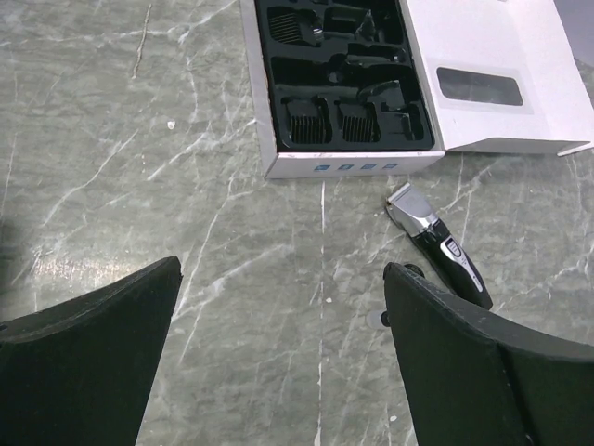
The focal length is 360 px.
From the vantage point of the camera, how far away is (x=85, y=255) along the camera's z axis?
1.109ft

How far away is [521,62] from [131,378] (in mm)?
634

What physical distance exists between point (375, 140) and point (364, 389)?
273 mm

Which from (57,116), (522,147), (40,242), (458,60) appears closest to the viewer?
(40,242)

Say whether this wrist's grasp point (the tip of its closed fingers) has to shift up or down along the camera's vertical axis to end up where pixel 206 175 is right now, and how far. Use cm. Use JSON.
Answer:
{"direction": "up", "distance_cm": 7.2}

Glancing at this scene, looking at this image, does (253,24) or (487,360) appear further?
(253,24)

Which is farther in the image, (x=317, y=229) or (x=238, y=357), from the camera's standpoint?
(x=317, y=229)

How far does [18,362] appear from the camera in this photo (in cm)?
6.4

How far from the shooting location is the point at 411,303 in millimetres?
115

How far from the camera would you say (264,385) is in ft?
1.169

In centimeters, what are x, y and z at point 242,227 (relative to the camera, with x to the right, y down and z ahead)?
(-5.7, 0.2, 39.0)

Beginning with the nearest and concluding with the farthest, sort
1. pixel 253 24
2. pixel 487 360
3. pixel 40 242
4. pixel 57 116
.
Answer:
pixel 487 360, pixel 40 242, pixel 57 116, pixel 253 24

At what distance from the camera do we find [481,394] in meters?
0.072

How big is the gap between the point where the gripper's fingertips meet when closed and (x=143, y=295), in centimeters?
5.5

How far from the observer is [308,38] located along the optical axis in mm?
422

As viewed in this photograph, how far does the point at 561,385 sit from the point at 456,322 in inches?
1.38

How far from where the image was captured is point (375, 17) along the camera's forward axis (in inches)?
18.75

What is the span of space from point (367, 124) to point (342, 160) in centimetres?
6.1

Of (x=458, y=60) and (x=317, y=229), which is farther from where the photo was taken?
(x=458, y=60)

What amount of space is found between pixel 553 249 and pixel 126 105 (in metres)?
0.594

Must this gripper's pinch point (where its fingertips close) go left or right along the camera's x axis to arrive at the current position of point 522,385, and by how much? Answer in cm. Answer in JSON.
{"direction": "right", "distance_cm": 4.3}

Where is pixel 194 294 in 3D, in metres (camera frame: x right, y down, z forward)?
(-0.100, 0.068, 0.358)

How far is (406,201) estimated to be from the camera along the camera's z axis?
42.7 centimetres

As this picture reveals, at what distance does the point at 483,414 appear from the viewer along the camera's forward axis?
0.234ft

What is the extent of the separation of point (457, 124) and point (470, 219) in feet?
0.427

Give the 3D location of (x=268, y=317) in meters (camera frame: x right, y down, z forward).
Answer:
(-0.028, 0.094, 0.374)

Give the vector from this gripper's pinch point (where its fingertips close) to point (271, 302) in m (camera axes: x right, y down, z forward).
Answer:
(-0.019, 0.062, 0.230)
